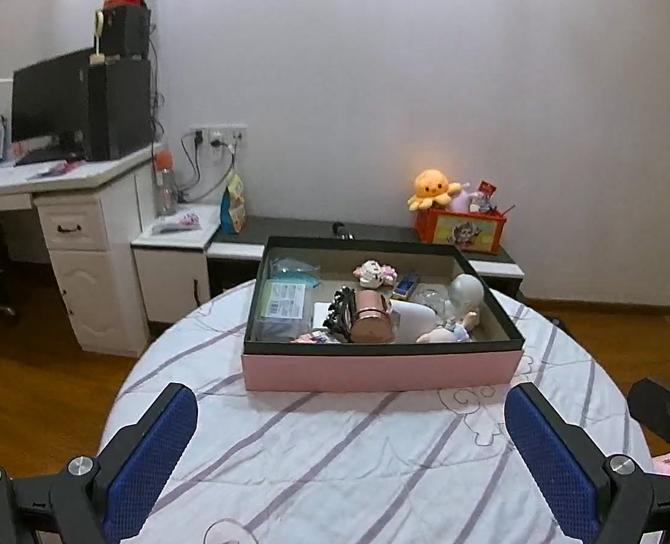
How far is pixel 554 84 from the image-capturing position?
129.2 cm

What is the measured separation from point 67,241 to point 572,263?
2283mm

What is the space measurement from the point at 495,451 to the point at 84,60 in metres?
1.744

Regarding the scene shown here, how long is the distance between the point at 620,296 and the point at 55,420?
2.892 meters

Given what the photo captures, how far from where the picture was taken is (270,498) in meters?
0.242

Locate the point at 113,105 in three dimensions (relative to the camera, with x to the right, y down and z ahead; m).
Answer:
(-0.784, -0.587, 1.053)

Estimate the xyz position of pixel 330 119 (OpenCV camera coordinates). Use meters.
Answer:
(-0.020, -0.611, 1.409)

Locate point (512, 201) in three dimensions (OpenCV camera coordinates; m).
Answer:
(0.811, -0.326, 1.558)

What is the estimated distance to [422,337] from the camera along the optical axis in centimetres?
37.4

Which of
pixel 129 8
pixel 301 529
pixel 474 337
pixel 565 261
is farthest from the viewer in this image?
pixel 565 261

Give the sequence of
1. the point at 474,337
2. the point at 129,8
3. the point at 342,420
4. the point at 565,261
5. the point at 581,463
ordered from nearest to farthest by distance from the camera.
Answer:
1. the point at 581,463
2. the point at 342,420
3. the point at 474,337
4. the point at 129,8
5. the point at 565,261

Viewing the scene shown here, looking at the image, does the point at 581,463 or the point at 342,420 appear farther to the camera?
the point at 342,420

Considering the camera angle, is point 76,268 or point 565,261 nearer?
point 76,268

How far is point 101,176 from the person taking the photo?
38.83 inches

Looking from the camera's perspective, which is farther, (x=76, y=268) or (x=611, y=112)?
(x=611, y=112)

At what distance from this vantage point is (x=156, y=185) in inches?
54.18

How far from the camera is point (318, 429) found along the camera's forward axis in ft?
1.011

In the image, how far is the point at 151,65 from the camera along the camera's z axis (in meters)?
1.227

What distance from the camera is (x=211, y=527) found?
0.211 meters

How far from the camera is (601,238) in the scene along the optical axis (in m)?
1.628

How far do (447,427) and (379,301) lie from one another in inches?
6.28

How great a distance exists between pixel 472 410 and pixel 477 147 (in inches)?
54.48

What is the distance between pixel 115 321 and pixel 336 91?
1.223 metres
